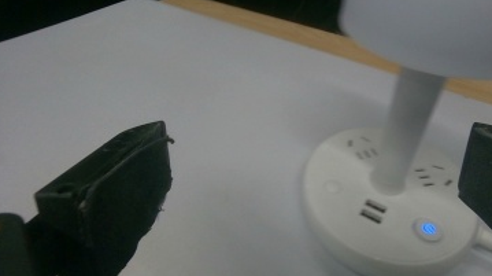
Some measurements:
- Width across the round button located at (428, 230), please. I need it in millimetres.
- About 17 mm
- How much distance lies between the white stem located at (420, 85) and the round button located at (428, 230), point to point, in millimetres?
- About 92 mm
